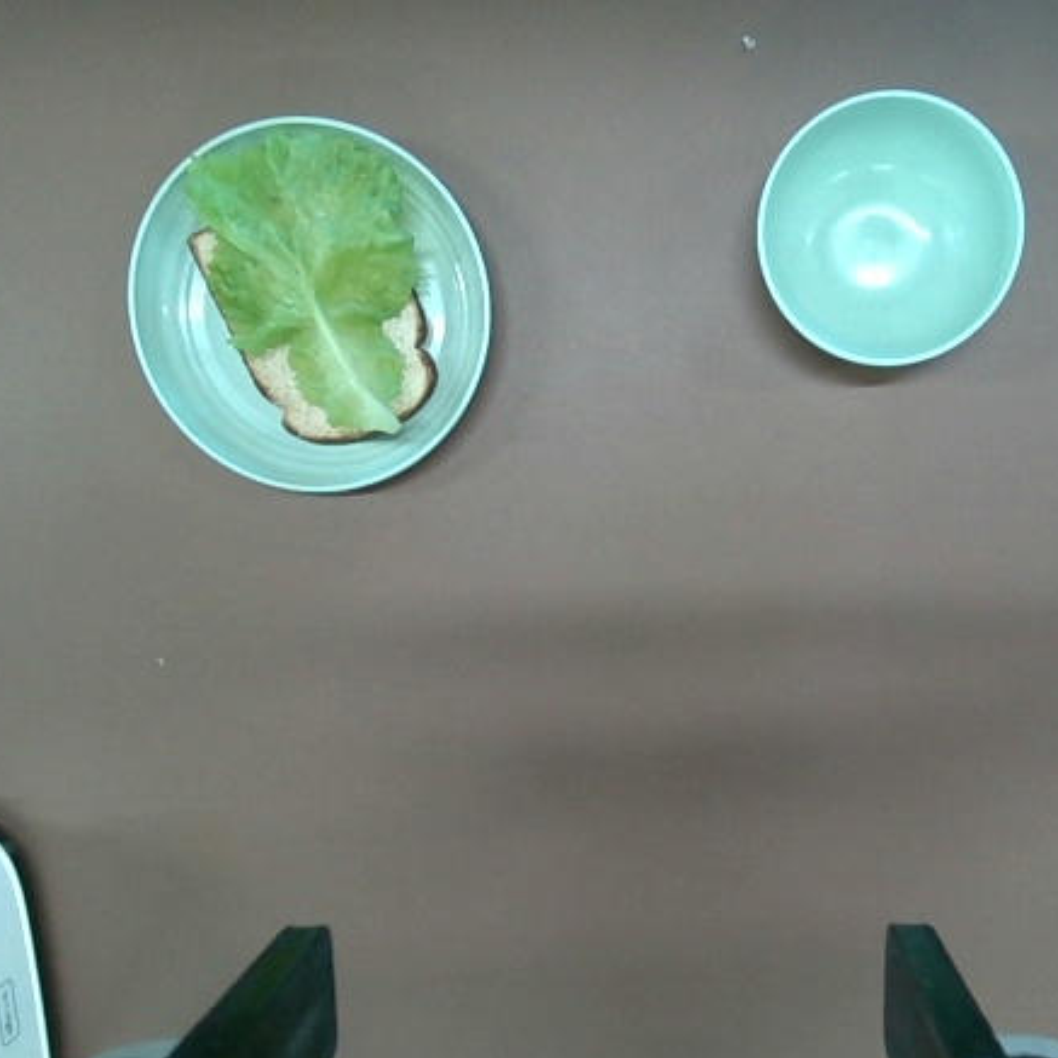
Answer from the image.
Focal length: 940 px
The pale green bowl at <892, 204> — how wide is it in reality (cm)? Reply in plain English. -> The estimated width of the pale green bowl at <892, 204> is 13cm.
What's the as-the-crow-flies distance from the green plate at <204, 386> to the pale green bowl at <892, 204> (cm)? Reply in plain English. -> The green plate at <204, 386> and the pale green bowl at <892, 204> sit about 40cm from each other.
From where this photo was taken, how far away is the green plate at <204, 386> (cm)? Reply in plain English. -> In camera coordinates, the green plate at <204, 386> has a depth of 53cm.
